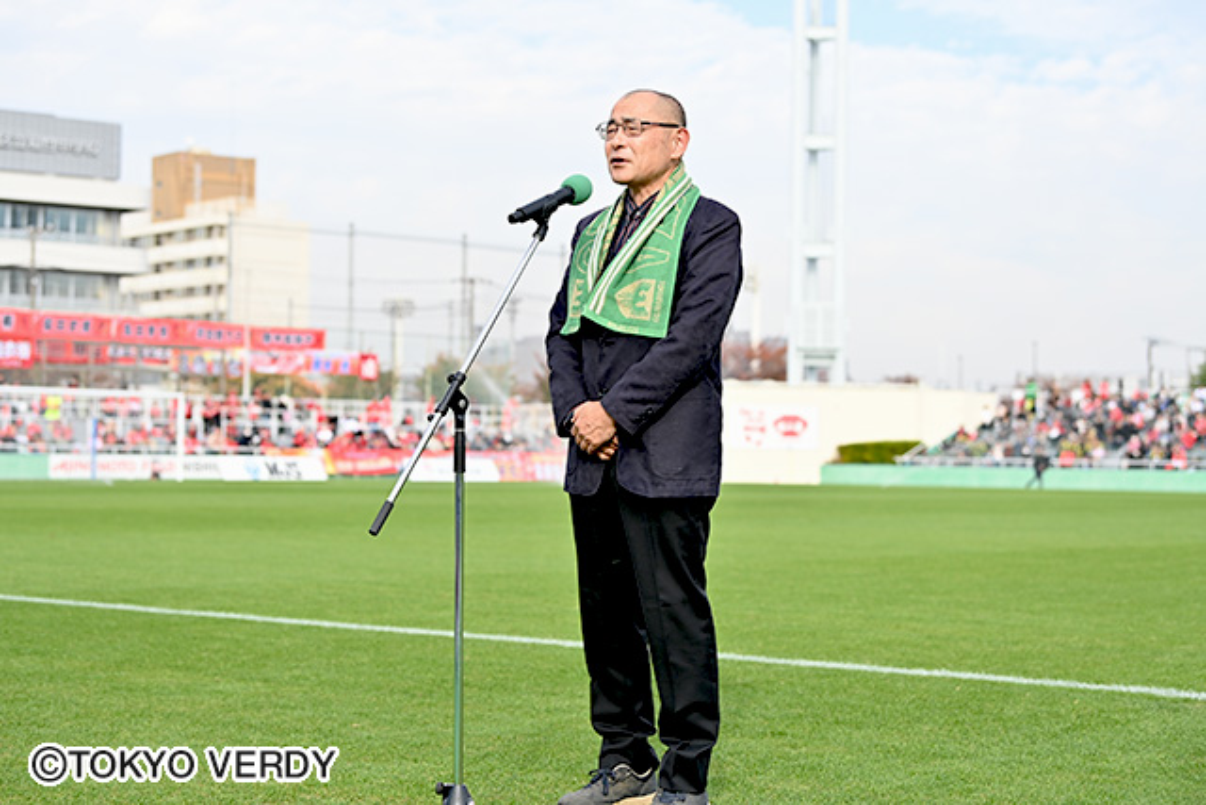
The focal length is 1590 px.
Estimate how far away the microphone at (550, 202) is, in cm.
491.8
